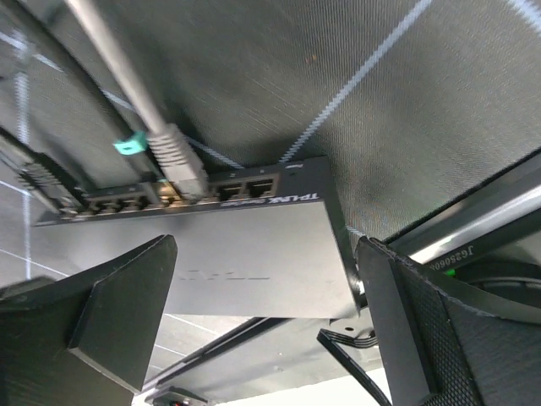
(1) Say how far the teal clip at (127, 144) is from the grey connector at (179, 161). Measure in cm. Roughly is fine.
Solution: Roughly 2 centimetres.
(2) Seen from the camera, which is farther off, the teal clip or the switch box?
Solution: The switch box.
